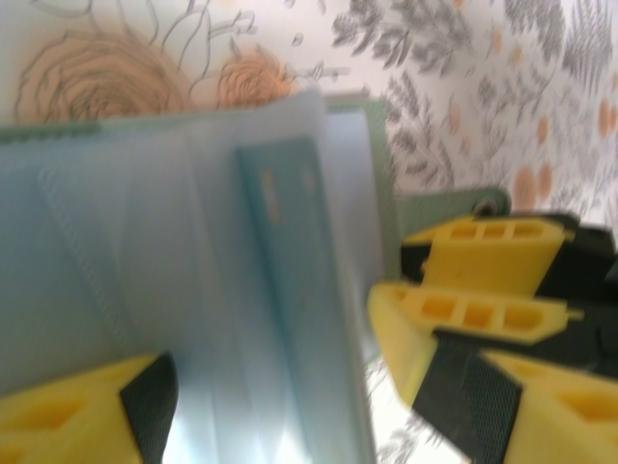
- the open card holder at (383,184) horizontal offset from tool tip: Right 2.7cm.
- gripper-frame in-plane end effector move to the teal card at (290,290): Left 0.9cm, up 0.5cm.
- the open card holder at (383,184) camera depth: 15.2cm.
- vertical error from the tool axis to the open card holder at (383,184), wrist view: Up 2.3cm.
